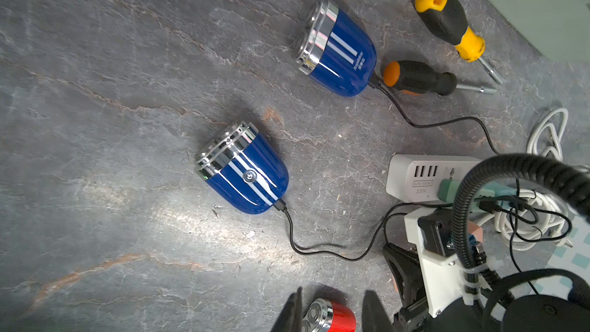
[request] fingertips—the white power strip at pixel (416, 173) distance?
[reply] around 0.210 m
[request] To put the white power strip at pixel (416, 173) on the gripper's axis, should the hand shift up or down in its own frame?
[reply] down
